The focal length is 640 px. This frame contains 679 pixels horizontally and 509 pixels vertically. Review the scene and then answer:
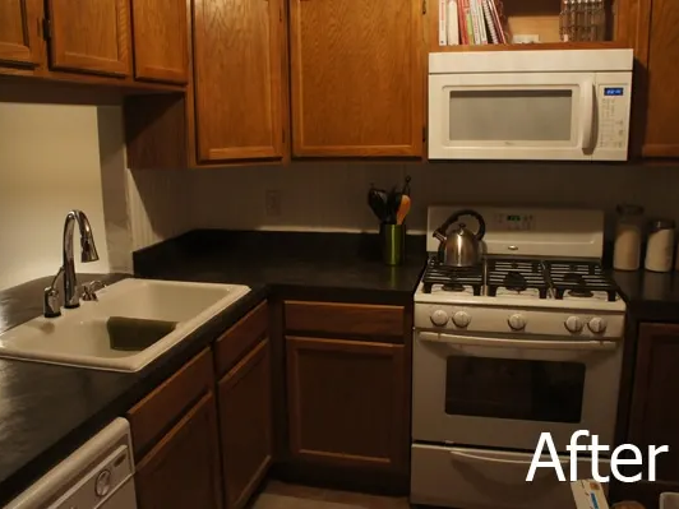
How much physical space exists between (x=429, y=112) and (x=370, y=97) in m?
0.24

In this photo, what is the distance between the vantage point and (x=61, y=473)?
114cm

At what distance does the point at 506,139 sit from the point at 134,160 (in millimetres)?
1335

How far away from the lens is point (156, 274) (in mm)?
2394

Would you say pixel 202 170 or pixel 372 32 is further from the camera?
pixel 202 170

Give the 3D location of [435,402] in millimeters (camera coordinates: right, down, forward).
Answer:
(335, 515, 2234)

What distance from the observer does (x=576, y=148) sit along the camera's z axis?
7.34ft

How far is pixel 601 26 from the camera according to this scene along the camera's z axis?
2302mm

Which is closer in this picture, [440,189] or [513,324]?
[513,324]

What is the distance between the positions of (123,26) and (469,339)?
144 centimetres

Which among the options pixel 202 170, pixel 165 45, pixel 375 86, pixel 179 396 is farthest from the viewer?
pixel 202 170

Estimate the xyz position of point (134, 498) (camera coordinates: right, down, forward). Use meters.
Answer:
(-0.45, 0.54, 1.41)

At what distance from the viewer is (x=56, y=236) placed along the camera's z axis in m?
2.62

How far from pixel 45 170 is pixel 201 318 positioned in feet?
3.81

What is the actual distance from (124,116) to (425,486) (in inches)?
67.3

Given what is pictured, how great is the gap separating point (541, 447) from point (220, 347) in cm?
114

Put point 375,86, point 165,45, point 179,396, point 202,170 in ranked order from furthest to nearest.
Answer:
point 202,170
point 375,86
point 165,45
point 179,396

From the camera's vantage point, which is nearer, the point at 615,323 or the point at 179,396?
the point at 179,396

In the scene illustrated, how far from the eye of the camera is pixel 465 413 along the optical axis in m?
2.23

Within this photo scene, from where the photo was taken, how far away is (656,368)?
6.86 ft

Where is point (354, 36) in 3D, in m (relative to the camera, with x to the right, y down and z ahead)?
(0.05, -0.81, 2.37)

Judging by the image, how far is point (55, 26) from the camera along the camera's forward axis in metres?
1.56

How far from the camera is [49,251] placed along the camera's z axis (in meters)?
2.62
